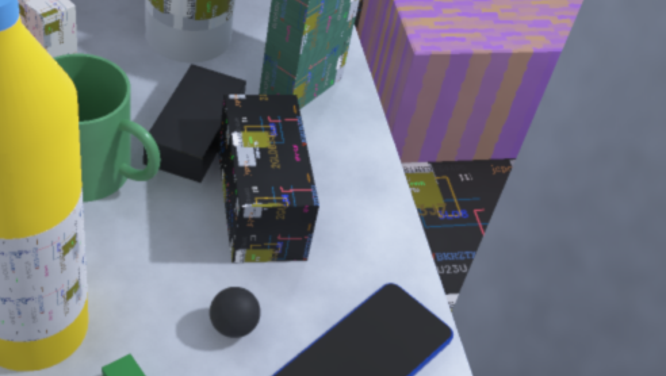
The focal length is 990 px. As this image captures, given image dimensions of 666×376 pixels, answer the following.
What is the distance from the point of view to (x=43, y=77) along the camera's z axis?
55.6 centimetres

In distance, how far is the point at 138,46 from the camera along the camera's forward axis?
0.98m

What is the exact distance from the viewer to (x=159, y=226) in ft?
2.73

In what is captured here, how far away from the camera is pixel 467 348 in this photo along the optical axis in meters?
1.75

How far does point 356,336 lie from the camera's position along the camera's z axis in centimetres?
77.7

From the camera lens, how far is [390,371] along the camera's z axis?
76.0 cm

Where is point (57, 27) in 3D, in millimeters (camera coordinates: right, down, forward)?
(-245, -143, 869)

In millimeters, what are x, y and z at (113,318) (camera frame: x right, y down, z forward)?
(-172, 102, 761)

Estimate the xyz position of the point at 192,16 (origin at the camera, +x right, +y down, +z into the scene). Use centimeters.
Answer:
(-13.3, -16.2, 93.7)

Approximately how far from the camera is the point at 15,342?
689mm

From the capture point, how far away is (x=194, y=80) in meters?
0.91

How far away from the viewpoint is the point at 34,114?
1.813 ft
